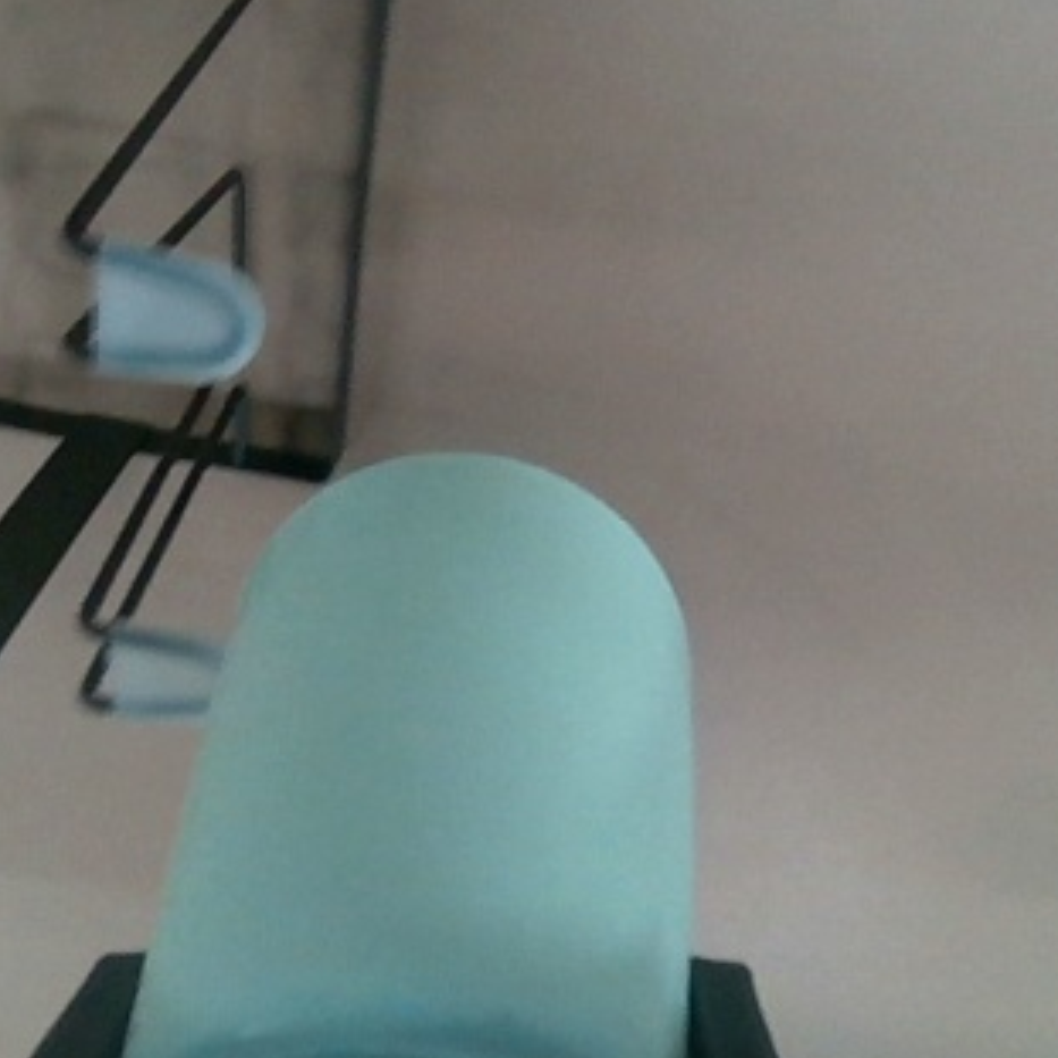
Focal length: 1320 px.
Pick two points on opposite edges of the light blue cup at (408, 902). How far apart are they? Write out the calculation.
True span ≈ 5.5 cm
Opposite edges: (165, 894), (688, 913)
Span in pixels = √((688 − 165)² + (913 − 894)²) = 523 px
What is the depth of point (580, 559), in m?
0.166
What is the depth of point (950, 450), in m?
0.366
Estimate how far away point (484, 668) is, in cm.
14.7
